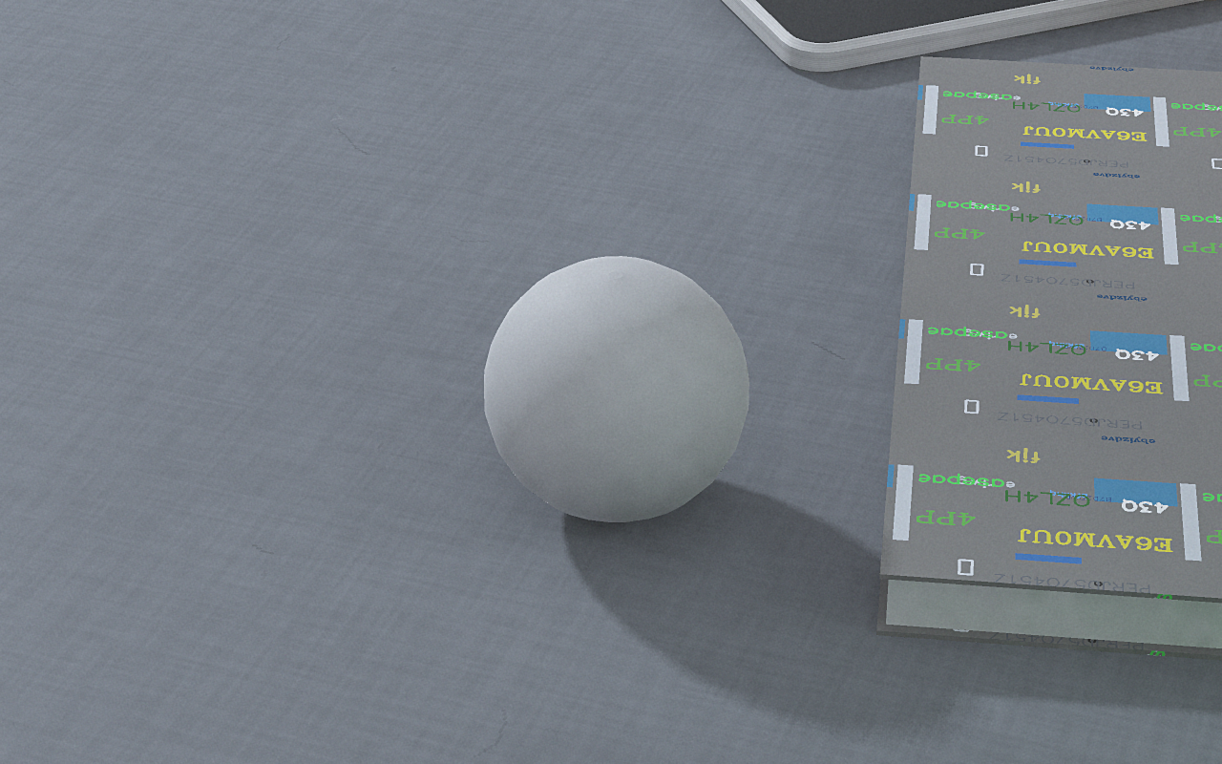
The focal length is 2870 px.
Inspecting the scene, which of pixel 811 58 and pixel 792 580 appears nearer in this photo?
pixel 792 580

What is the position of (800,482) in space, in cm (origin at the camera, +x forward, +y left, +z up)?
(53.9, -3.6, -1.9)

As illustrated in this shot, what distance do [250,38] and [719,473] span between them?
23.0 centimetres

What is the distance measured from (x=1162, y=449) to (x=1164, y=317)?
0.046m

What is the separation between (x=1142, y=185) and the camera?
60.7 cm

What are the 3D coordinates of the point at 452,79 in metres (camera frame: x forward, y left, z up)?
(0.679, 0.038, 0.072)

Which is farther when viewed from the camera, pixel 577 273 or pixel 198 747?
pixel 577 273

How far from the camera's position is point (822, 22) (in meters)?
0.685

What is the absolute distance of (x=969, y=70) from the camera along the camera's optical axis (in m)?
0.653

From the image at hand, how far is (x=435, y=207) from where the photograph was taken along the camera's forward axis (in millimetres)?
628

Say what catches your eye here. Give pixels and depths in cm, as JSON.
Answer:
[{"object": "ball", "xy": [616, 389], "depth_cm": 49.8}]

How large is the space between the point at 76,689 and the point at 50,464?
0.069m

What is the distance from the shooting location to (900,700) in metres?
0.485

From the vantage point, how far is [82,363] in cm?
57.5

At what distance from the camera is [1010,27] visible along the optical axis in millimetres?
691

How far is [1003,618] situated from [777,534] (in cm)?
4.9

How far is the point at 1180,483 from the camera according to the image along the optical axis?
1.689ft

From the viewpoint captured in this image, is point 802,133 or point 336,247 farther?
point 802,133
